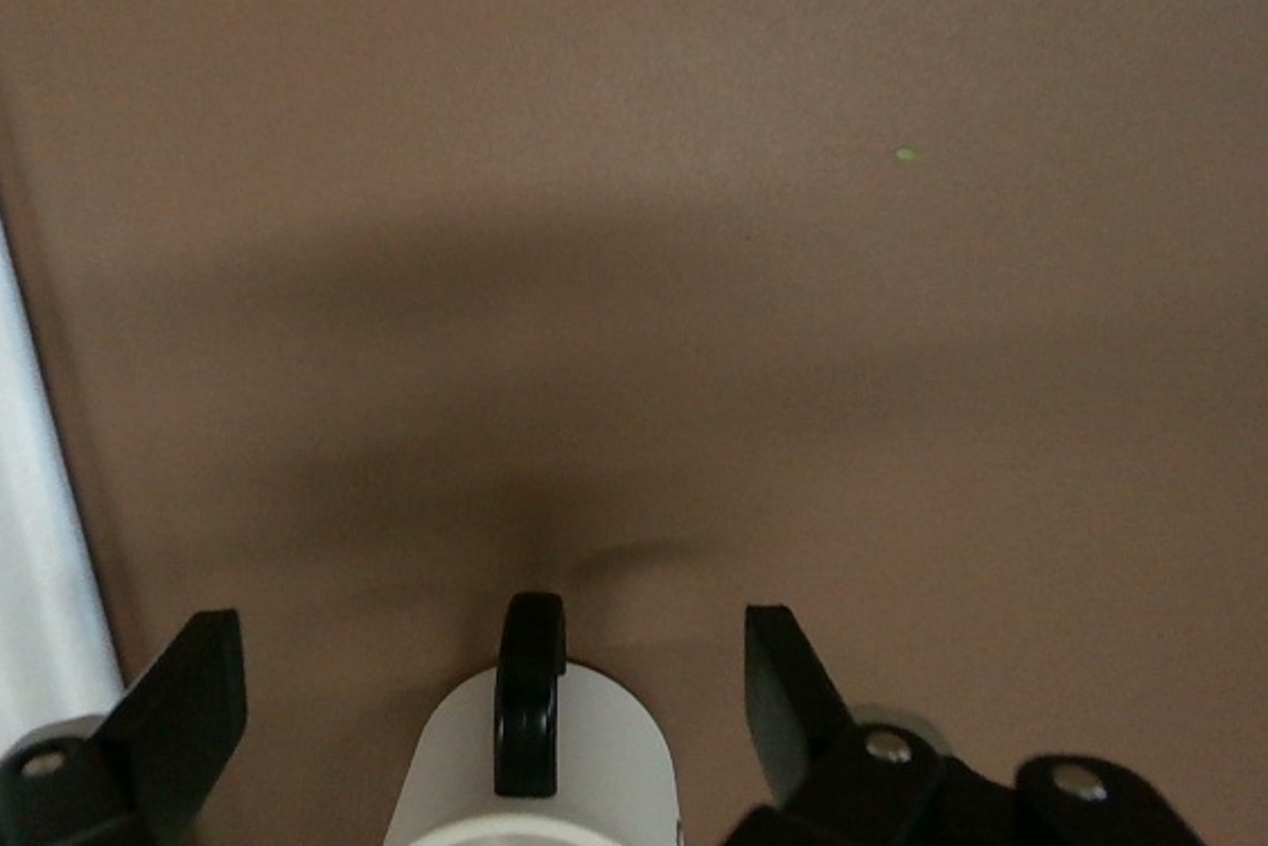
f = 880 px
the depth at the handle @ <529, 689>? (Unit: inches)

Looks like 9.3 inches.

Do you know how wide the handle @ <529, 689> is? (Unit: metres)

Approximately 0.017 metres.

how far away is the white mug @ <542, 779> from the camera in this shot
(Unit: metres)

Estimated at 0.232 metres.

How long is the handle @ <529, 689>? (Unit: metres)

Estimated 0.058 metres.

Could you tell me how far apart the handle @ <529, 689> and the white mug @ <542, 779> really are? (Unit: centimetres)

approx 2.3 centimetres

